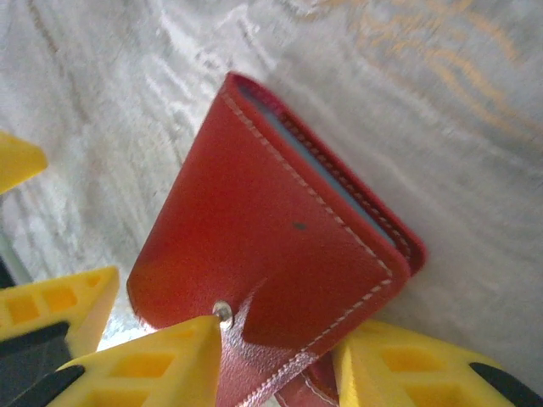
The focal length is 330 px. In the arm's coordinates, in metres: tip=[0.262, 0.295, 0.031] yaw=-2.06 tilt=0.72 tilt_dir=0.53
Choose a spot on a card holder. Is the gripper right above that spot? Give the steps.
Card holder: at (268, 229)
Going straight down, the gripper lands at: (276, 329)
Gap right in the image ~ 0.001 m
Gap up in the image ~ 0.029 m
Image right, in the arm's axes = (cos(yaw), sin(yaw)) = (cos(-2.06), sin(-2.06)) = (-0.470, -0.883)
Image up, in the arm's axes = (-sin(yaw), cos(yaw)) = (0.883, -0.470)
Move = gap right * image right + gap up * image up = 0.001 * (-0.470, -0.883) + 0.029 * (0.883, -0.470) = (0.025, -0.015) m
Goal = tip + move = (0.262, 0.295) + (0.025, -0.015) = (0.287, 0.280) m
Distance to move = sqrt(0.025**2 + (-0.015)**2) = 0.029 m
Lined up (within 0.02 m)? 0.029 >= 0.02, so no
